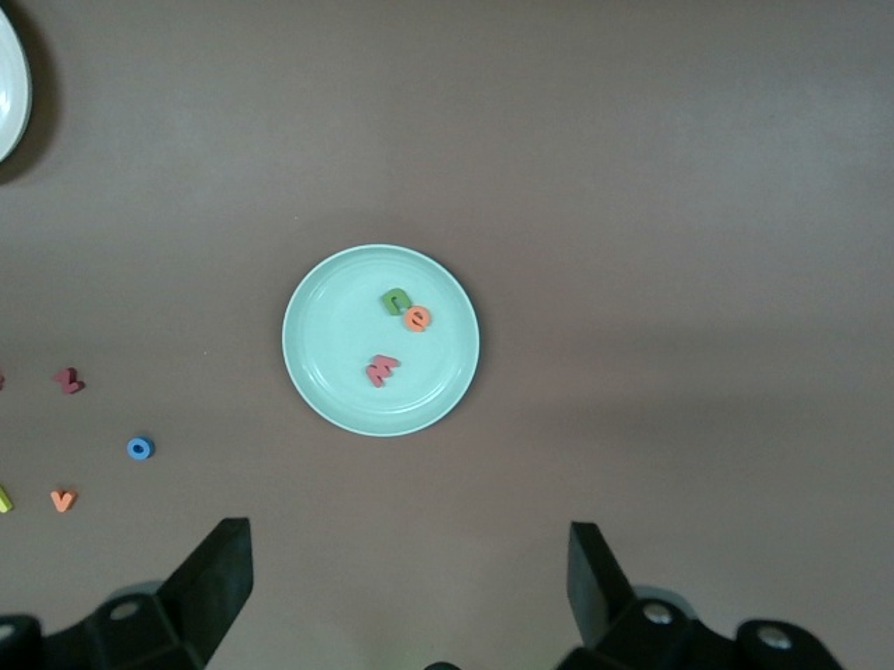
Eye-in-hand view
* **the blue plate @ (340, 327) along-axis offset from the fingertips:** 0.405m
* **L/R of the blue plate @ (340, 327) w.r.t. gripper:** Left
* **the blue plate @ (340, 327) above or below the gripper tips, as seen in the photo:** Above
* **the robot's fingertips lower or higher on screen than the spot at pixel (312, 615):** Higher
